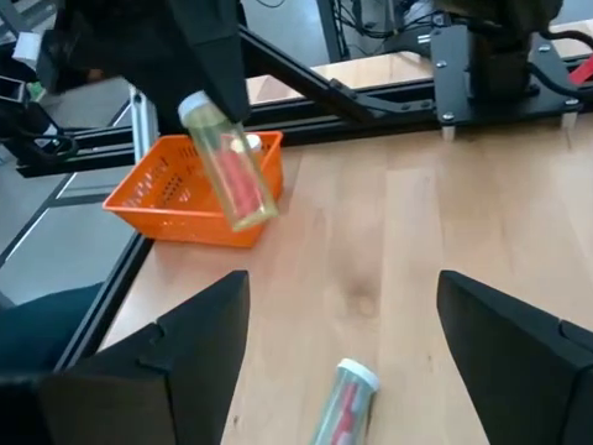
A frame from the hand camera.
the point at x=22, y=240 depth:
199 cm
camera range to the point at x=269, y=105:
49 cm
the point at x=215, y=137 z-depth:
17 cm
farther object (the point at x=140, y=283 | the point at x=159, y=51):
the point at x=140, y=283
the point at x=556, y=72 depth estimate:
37 cm
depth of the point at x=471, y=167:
36 cm
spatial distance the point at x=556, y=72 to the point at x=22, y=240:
228 cm
